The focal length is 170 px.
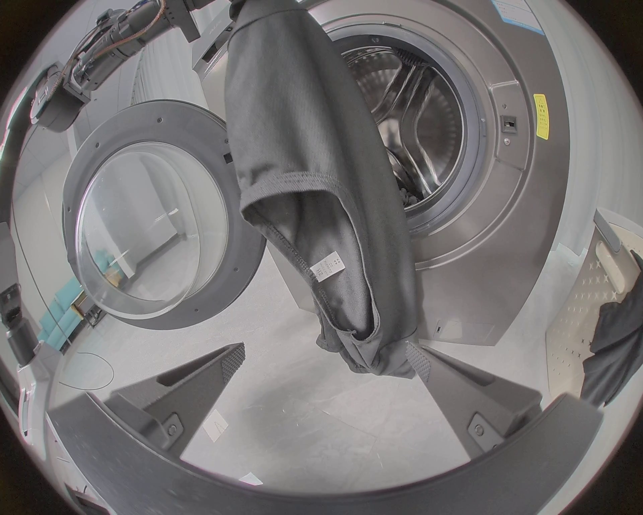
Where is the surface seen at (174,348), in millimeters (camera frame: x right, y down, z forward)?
(-680, 422, 588)

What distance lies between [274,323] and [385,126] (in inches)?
28.46

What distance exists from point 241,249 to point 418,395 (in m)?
0.50

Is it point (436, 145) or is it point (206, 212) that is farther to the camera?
point (436, 145)

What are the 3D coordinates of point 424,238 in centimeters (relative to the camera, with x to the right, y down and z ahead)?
(16.3, -2.8, 25.2)

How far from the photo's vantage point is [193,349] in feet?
1.86

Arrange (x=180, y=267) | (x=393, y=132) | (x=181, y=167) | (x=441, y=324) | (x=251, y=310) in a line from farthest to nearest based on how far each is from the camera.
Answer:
(x=251, y=310) → (x=393, y=132) → (x=441, y=324) → (x=180, y=267) → (x=181, y=167)

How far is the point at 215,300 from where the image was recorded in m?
0.33

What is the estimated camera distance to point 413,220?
9.85 inches

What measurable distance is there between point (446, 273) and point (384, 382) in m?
0.29

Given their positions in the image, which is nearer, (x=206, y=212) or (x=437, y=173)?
(x=206, y=212)

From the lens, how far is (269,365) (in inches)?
18.16

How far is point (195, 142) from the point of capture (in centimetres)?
21.9

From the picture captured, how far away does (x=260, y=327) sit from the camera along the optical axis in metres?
0.60

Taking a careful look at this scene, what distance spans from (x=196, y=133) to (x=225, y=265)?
24.9 cm

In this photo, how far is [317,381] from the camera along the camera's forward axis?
39.3 centimetres

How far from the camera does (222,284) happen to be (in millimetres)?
327
